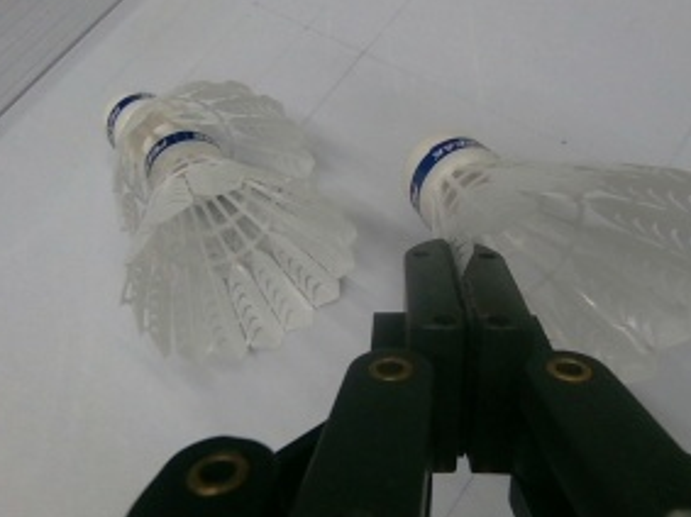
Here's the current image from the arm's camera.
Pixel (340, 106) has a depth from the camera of 20 centimeters.
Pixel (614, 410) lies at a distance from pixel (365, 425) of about 3 centimeters.
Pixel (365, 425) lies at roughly 6 centimeters from the camera.
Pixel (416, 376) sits 7 centimeters from the camera.
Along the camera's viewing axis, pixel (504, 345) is 8 centimeters out.
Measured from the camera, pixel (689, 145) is 16 centimeters away.
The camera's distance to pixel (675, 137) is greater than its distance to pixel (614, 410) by 10 centimeters.
